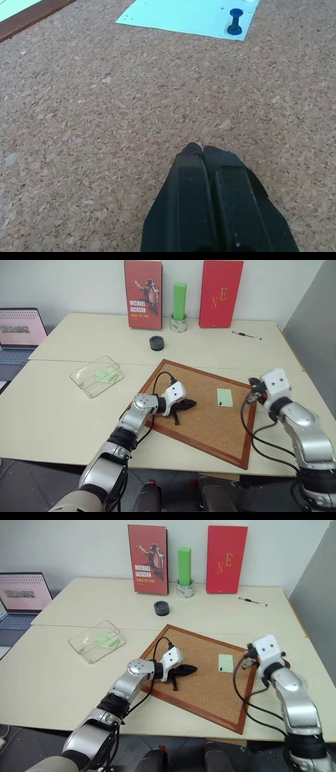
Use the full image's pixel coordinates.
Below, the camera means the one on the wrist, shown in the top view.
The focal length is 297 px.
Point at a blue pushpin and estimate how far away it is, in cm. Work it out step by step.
Position in the image: (236, 22)
Endpoints: (233, 34), (235, 8)
Span in the image = sqrt((235 - 233)**2 + (34 - 8)**2) = 26 px
Actual span ~ 1.3 cm
Distance from the camera = focal length * actual span / span in the image = 297 * 1.3 / 26 = 14.9 cm
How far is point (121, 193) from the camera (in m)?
0.102
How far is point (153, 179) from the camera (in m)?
0.105
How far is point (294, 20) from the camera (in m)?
0.161
